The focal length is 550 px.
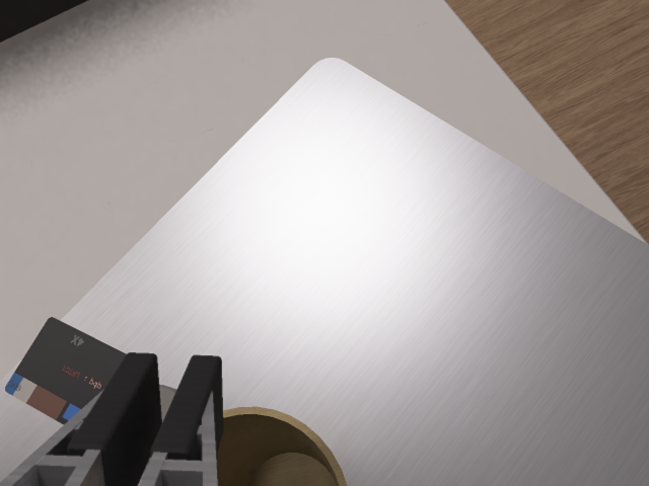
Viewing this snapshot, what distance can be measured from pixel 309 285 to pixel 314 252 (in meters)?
0.023

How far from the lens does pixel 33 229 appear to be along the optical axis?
401 mm

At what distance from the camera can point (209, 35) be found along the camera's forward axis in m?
0.448

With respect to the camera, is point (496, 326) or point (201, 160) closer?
point (496, 326)

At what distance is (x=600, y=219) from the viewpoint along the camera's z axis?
1.128 ft

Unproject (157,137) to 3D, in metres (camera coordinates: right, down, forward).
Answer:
(-0.127, -0.080, 0.417)

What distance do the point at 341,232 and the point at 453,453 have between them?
15.1cm

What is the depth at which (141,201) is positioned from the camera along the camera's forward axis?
397mm

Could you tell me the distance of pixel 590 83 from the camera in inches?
50.54

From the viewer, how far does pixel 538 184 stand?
1.176 ft

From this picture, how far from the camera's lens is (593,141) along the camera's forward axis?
1227mm

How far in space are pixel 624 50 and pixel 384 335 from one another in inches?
50.75

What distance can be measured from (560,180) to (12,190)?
395mm

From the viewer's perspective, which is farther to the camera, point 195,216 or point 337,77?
point 337,77

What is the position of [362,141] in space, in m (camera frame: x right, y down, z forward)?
(0.027, -0.072, 0.390)

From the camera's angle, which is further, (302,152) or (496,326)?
(302,152)

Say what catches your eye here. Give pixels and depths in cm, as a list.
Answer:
- card [63, 371]: 35.5 cm

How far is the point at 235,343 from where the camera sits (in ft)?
1.137
